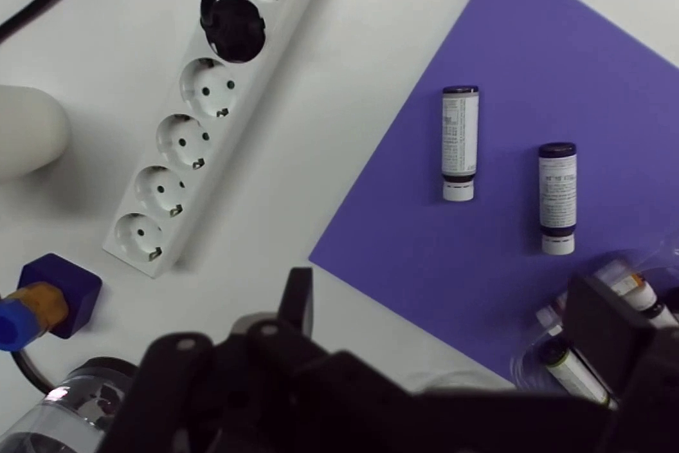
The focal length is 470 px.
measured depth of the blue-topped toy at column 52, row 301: 38.1 cm
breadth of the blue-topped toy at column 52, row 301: 5.8 cm
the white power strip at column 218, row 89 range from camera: 32.9 cm
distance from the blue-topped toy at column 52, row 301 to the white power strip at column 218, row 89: 22.2 cm
